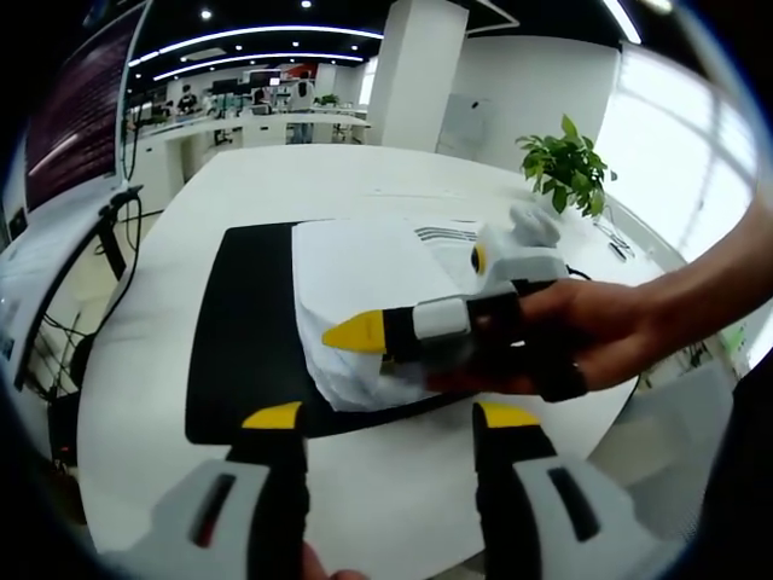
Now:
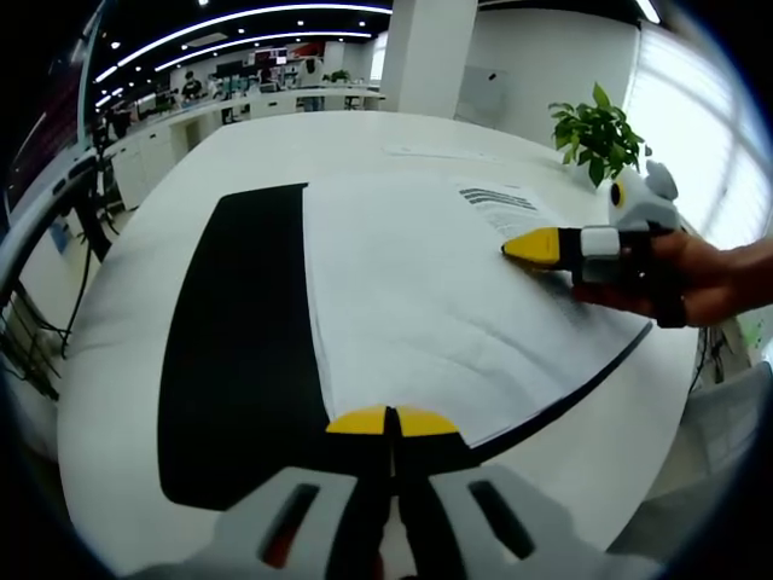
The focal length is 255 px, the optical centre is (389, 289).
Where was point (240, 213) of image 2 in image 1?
[244, 244]
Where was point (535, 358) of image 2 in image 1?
hidden
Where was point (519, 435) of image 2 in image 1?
[441, 407]
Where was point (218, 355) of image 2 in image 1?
[234, 347]
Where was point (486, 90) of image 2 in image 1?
[468, 118]
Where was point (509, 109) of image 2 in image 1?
[489, 137]
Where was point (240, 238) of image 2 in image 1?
[246, 266]
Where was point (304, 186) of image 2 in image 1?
[294, 225]
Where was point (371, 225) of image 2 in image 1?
[344, 260]
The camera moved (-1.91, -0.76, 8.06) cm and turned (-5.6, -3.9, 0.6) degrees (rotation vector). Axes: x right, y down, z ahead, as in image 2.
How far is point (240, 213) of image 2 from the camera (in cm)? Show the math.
Same point in image 1: (244, 244)
Lens distortion: too large to triangulate
Estimated depth ≈ 23.4 cm
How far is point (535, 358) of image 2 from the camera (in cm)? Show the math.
Same point in image 1: hidden, so can't triangulate
Estimated depth ≈ 14.6 cm
